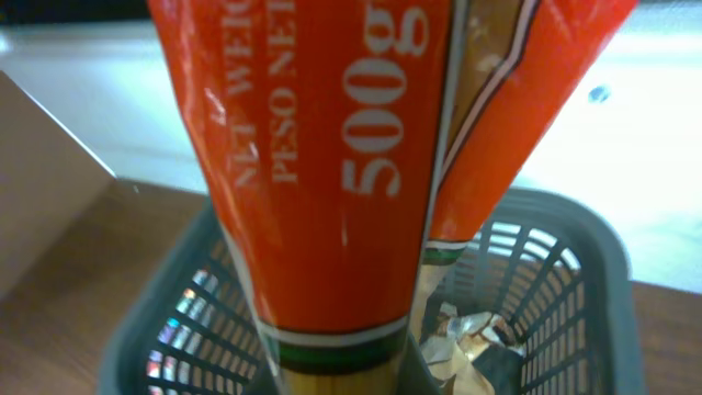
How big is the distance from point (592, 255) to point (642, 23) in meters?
0.203

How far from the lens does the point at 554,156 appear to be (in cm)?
41.2

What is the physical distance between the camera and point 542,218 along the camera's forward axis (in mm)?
346

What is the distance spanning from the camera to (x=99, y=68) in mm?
618

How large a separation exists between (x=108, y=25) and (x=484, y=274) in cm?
68.2

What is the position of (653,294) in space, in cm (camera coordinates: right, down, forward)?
(45.0, 14.5, 51.9)

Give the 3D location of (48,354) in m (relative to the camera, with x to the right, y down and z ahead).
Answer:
(-0.570, 0.303, 0.672)

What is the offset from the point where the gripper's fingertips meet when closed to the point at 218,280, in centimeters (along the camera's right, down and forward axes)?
(-16.2, 7.1, 35.1)

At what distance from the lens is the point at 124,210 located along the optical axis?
0.890 meters

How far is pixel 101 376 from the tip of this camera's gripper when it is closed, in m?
0.343

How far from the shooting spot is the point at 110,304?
28.20 inches

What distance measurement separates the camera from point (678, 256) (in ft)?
1.519

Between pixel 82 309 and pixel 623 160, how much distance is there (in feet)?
3.108

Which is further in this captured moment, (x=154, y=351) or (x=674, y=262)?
(x=674, y=262)

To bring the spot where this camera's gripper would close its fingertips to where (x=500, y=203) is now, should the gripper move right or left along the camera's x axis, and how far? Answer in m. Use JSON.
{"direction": "right", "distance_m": 0.154}

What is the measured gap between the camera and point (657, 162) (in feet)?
1.219

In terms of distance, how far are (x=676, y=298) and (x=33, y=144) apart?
49.52 inches

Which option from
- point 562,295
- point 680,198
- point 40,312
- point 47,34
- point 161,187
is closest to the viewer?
point 562,295

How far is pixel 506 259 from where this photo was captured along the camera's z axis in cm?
41.3

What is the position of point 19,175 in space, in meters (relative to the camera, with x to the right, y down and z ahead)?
(-0.736, -0.048, 0.790)

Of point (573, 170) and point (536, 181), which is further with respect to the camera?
point (536, 181)

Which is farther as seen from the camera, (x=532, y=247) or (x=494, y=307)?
(x=494, y=307)

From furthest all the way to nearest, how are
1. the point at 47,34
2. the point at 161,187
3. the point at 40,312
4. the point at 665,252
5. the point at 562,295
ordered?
the point at 161,187 → the point at 40,312 → the point at 47,34 → the point at 665,252 → the point at 562,295

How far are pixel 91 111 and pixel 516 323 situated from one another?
890 millimetres

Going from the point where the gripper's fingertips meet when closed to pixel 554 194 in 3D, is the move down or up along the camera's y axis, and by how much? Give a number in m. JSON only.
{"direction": "up", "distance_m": 0.036}

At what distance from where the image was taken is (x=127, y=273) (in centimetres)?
75.6

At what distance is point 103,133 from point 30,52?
0.658 ft
